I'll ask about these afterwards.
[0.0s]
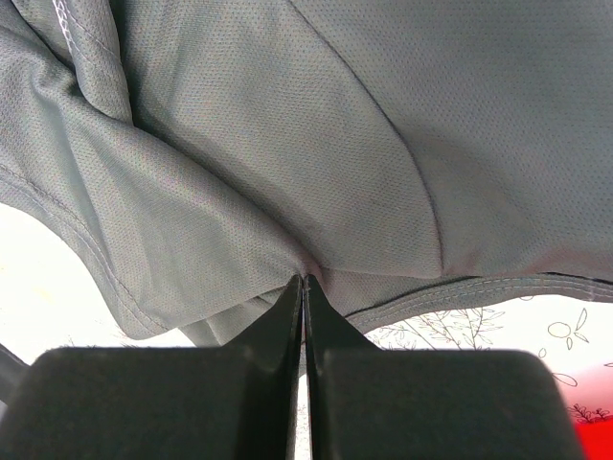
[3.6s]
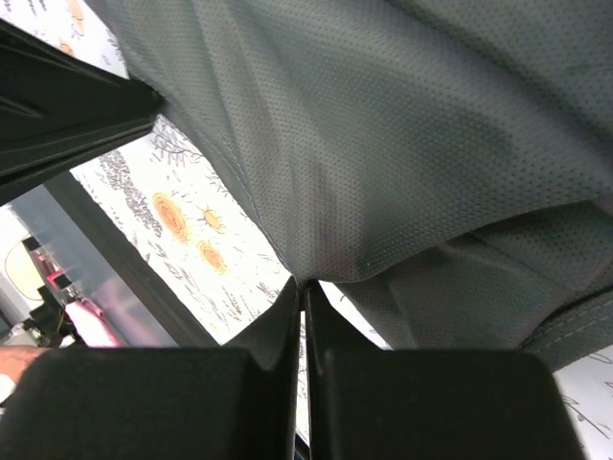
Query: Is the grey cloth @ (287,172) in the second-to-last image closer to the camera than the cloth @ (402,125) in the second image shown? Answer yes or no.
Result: No
